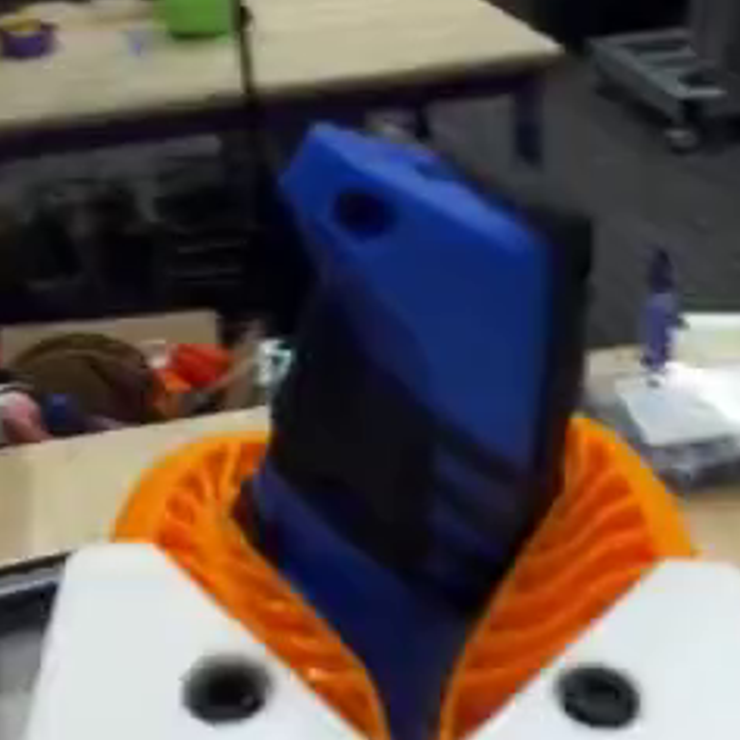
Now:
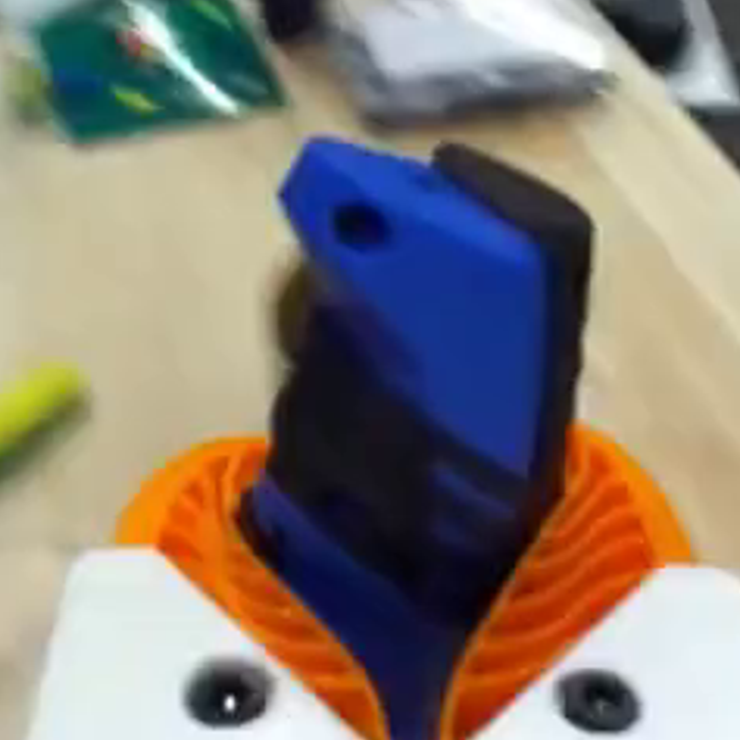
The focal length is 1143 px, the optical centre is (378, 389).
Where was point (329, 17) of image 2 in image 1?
[586, 390]
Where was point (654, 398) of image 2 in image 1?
out of view
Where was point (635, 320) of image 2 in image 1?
out of view
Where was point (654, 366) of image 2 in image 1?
out of view
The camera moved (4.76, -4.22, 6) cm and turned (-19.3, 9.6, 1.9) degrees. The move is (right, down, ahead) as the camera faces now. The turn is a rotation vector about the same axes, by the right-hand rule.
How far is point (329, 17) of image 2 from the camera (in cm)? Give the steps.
Same point in image 1: (586, 390)
Lens distortion: small
With the camera's turn undone = (586, 390) rotated by (19.3, -9.6, -1.9) degrees = (390, -12)
Parallax in x = 390 - 329 = 61 px
Pixels from centre = 390 - 378 = 12 px
Depth = (focal length * move right - pixels from centre * move ahead) / parallax = (1143 * 4.76 - 12 * 6) / 61 = (5440.68 - 72) / 61 = 5368.68 / 61 = 88.0 cm
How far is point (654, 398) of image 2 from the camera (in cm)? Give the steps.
Same point in image 1: out of view, so can't triangulate
Depth by eye ~ 67.2 cm
